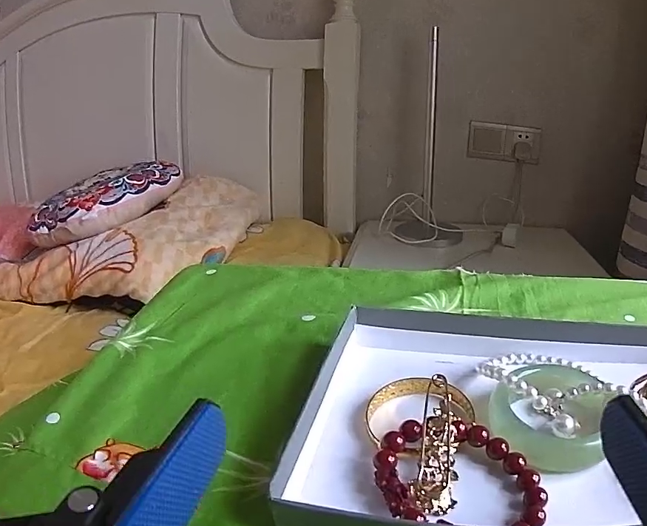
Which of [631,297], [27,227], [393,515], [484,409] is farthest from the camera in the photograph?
[27,227]

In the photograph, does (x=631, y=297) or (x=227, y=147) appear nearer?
(x=631, y=297)

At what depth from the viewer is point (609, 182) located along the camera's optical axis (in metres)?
0.957

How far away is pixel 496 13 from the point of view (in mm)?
880

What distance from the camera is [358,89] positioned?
100.3 centimetres

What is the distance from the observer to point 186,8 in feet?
3.189

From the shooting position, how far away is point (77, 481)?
0.197m

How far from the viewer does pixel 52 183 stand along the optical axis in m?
1.215

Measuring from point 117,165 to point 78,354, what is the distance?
69.5cm

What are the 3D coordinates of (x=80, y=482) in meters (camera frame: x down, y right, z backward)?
(0.111, -0.134, -0.197)

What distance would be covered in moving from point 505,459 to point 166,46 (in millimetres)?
1153

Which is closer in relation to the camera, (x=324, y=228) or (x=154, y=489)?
(x=154, y=489)

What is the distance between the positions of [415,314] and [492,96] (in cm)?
83.9

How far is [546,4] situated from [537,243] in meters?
0.572

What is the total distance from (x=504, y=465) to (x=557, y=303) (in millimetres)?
214

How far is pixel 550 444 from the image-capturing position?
7.47 inches

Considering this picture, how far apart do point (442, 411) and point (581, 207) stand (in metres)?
0.996

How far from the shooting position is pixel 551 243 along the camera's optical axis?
92.3 cm

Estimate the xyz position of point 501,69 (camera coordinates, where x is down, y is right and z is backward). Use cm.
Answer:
(-45.2, 39.3, -92.7)

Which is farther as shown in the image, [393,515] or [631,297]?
[631,297]

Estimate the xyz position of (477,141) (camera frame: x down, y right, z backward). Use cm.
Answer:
(-28.8, 35.2, -99.8)

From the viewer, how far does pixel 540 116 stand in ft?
3.102

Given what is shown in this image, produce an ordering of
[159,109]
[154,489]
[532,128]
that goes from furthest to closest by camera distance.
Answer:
1. [159,109]
2. [532,128]
3. [154,489]
